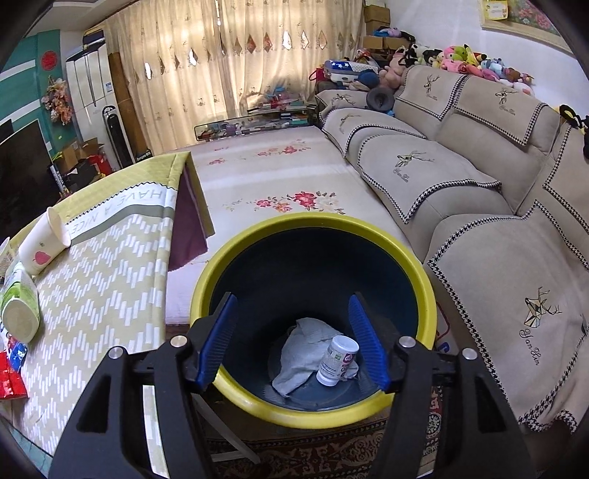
Which is the closer of the two, point <310, 176> or point <215, 62>? Point <310, 176>, it seems.
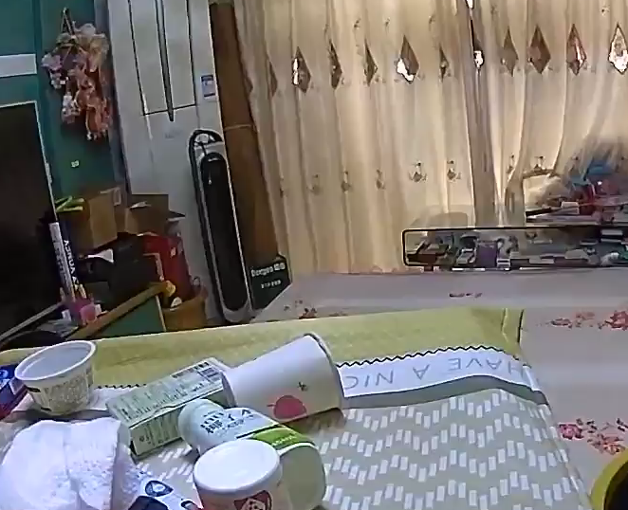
Which is the closer of the two, point <189, 49> or point <584, 386>? Point <584, 386>, it seems.
